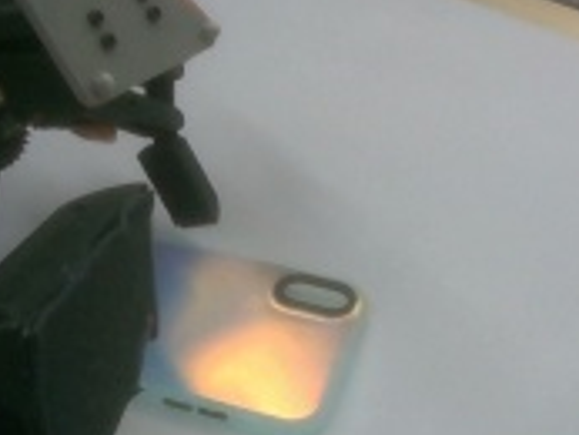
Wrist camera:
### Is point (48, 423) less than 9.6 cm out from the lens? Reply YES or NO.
YES

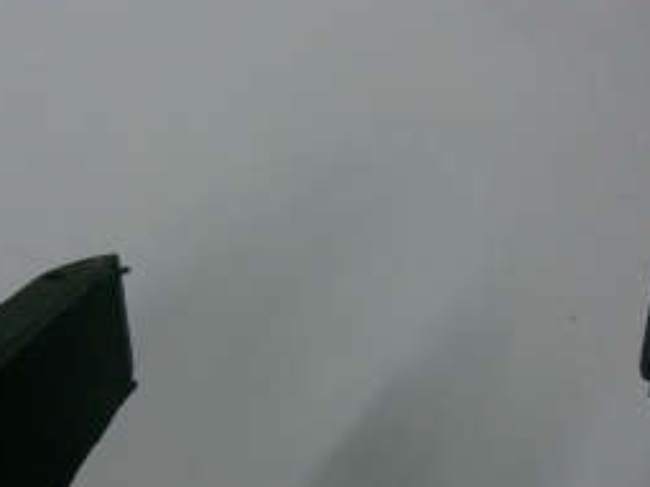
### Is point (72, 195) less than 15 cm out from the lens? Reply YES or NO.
NO

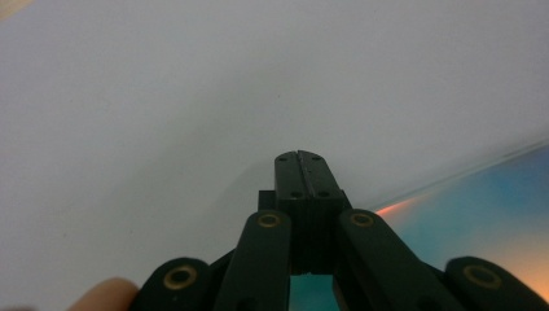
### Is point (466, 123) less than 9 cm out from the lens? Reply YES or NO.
NO

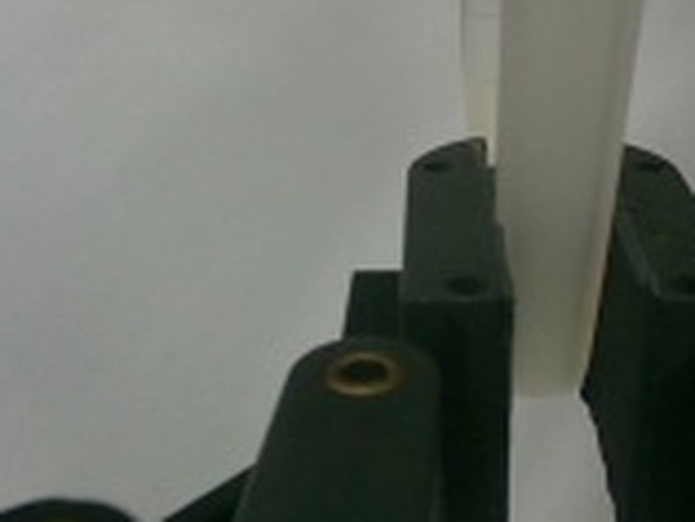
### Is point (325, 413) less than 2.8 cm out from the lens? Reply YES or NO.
NO

